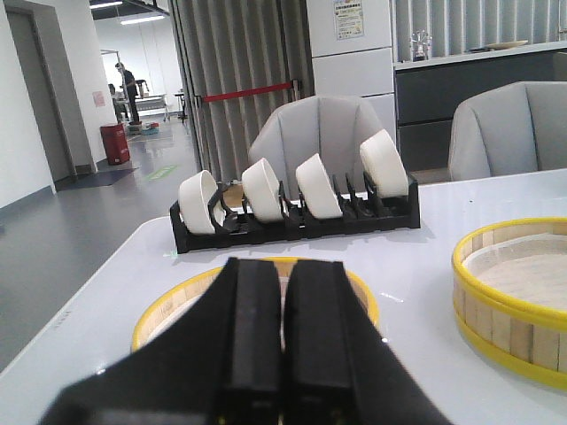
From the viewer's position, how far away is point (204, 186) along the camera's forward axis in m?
0.730

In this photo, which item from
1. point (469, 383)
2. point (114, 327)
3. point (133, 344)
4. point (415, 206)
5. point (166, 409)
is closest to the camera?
point (166, 409)

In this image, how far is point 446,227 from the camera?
687 millimetres

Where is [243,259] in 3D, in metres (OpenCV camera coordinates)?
(-0.010, 0.017, 0.110)

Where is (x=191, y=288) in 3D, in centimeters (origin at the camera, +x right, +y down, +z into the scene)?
(-10.1, 10.4, 47.4)

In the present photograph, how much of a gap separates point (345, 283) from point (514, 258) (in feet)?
1.529

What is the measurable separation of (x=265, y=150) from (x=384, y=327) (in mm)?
1127

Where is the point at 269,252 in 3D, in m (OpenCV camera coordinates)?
(-0.023, 0.094, 0.679)

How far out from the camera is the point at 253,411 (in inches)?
2.81

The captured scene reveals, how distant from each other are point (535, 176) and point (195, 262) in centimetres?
68.2

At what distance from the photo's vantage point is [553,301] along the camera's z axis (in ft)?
1.343

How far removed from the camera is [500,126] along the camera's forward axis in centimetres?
104.4

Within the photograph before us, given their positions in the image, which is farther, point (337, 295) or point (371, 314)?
point (371, 314)

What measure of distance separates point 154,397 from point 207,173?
2.356ft

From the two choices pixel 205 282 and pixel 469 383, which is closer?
pixel 469 383

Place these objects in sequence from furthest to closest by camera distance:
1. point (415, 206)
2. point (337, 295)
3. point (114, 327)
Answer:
point (415, 206) → point (114, 327) → point (337, 295)

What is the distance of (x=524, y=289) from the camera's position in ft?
1.429

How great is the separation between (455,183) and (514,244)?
0.406 m

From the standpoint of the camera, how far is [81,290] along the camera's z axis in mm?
632

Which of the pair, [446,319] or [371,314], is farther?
[446,319]

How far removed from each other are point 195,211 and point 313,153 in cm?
92.9

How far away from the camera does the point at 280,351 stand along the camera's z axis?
81mm

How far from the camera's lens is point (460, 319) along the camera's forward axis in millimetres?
427
